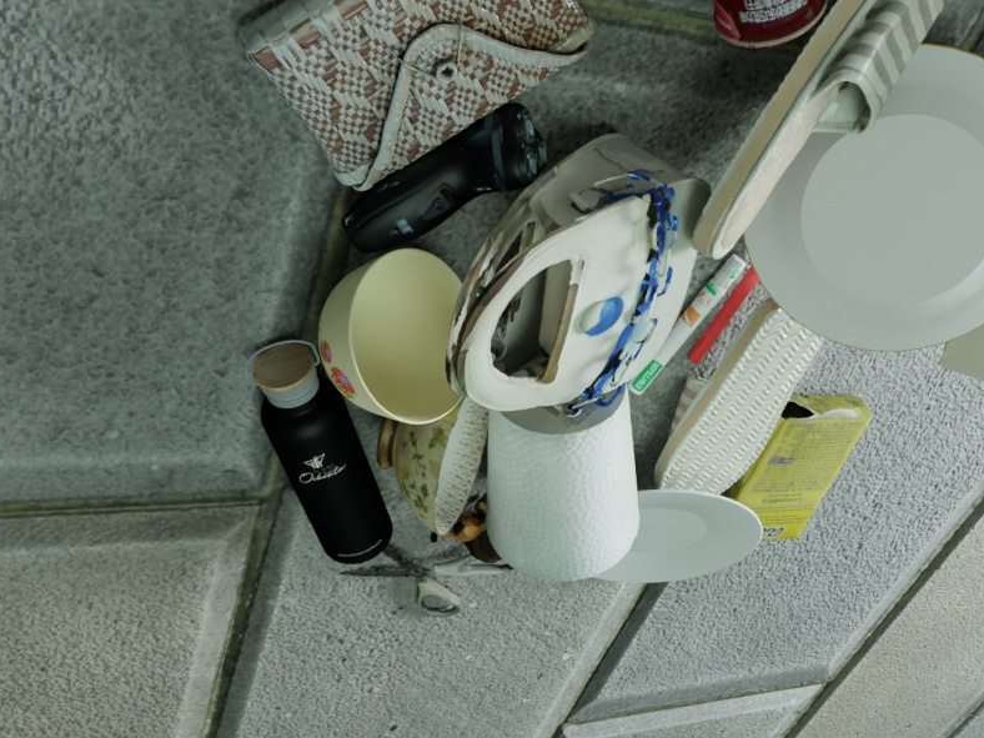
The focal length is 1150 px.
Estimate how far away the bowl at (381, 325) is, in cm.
79.4
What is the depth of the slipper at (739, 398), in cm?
102.3
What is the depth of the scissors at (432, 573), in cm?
107.5
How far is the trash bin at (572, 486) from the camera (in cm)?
92.8
